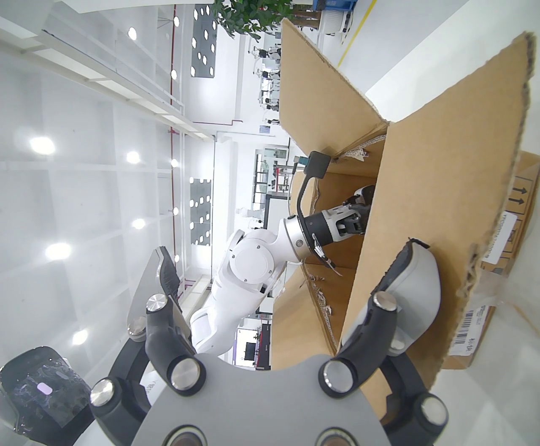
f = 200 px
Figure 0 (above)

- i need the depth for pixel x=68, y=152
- 3.10 m
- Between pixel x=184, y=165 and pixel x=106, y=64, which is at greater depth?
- pixel x=184, y=165
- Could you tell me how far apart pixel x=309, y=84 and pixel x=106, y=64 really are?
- 4.94 m
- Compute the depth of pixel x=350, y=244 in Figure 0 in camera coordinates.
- 0.48 m
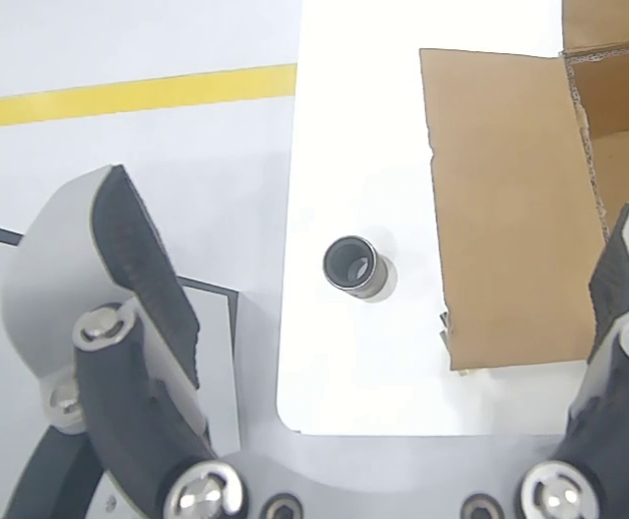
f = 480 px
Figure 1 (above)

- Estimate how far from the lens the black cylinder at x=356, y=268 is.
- 0.45 m
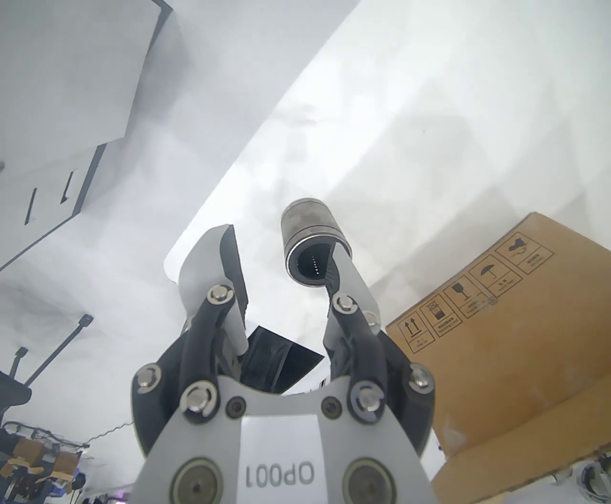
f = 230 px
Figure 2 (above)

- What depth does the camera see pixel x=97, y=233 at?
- 0.87 m
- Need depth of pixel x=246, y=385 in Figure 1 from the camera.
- 1.17 m
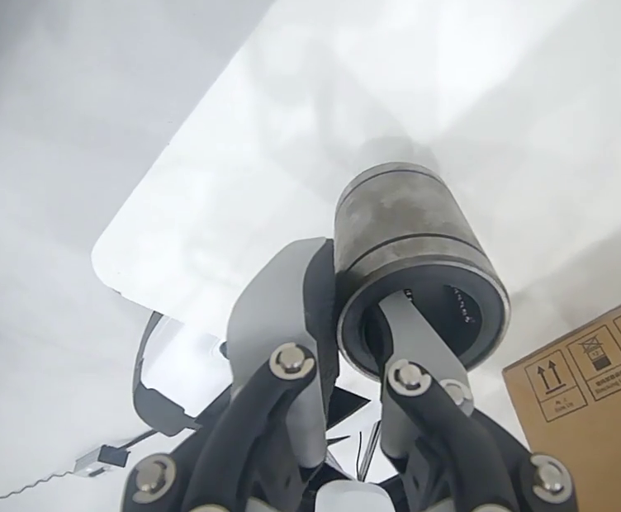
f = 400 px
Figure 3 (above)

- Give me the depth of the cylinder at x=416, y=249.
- 0.11 m
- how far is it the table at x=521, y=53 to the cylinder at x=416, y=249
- 0.10 m
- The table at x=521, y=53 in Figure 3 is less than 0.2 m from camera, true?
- yes
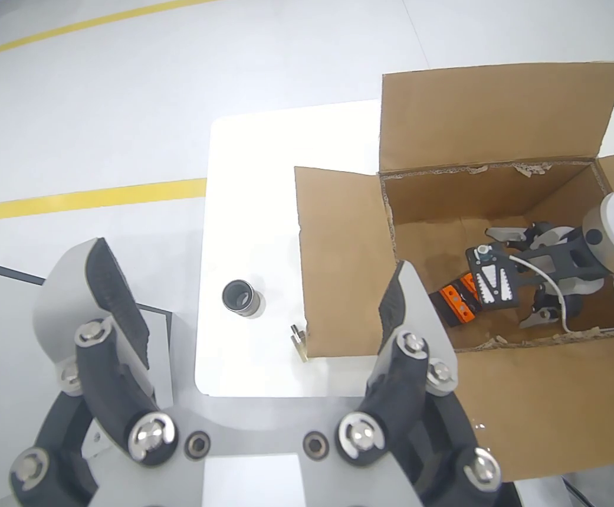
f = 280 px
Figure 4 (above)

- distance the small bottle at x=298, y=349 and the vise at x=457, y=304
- 0.25 m
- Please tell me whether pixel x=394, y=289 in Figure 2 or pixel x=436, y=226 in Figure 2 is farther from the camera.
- pixel x=394, y=289 in Figure 2
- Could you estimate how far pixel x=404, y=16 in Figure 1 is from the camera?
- 0.56 m
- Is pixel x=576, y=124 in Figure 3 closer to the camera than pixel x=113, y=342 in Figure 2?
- yes
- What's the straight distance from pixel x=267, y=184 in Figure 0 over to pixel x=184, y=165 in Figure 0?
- 2.48 m
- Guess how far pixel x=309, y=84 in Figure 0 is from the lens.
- 0.20 m
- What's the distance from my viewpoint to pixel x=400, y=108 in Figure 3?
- 0.17 m
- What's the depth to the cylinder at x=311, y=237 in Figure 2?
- 0.16 m
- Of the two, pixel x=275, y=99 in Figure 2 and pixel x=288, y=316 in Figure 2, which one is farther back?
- pixel x=275, y=99 in Figure 2
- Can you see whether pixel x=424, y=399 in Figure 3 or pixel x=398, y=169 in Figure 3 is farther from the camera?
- pixel x=398, y=169 in Figure 3
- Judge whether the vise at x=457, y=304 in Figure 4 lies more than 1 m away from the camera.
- no
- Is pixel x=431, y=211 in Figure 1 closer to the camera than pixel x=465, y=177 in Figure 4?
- no
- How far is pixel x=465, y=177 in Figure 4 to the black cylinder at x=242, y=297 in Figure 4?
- 0.38 m
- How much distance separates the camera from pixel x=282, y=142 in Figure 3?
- 0.18 m
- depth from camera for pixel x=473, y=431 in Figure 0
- 0.20 m
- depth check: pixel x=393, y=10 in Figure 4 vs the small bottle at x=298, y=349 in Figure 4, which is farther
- pixel x=393, y=10 in Figure 4
